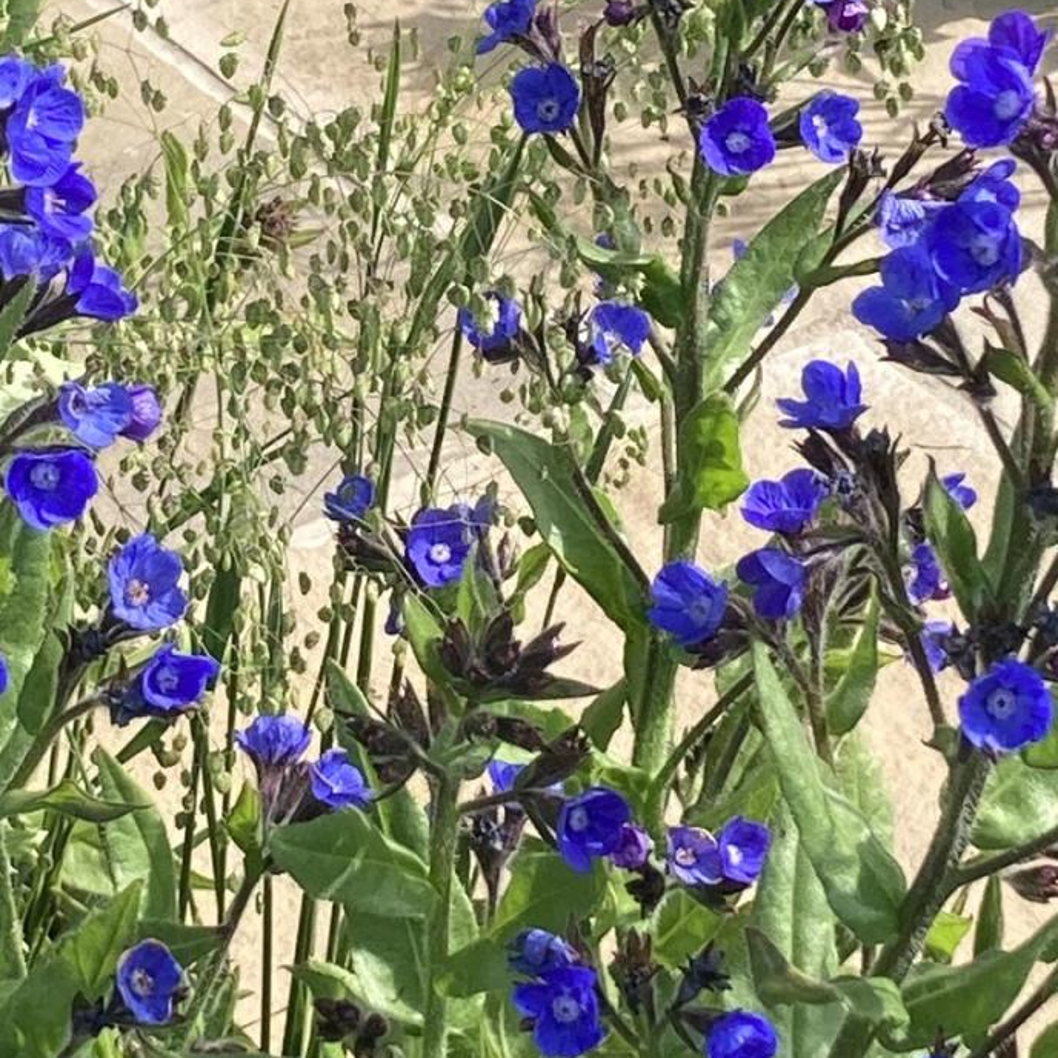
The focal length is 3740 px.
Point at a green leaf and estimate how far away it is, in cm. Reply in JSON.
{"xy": [826, 817], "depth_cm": 73.5}
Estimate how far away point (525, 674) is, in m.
0.74
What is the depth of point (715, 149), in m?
0.81
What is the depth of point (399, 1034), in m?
0.84
